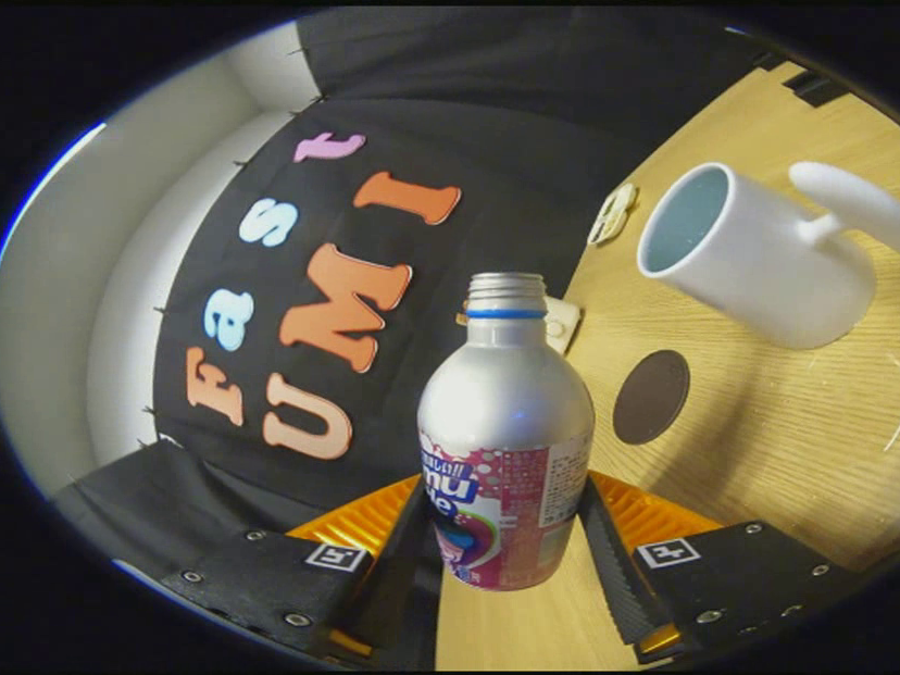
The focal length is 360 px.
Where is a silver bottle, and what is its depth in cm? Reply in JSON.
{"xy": [504, 427], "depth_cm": 10.0}
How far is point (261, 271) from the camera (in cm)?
70.7
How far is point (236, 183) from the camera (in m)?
0.668
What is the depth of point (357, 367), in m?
0.748
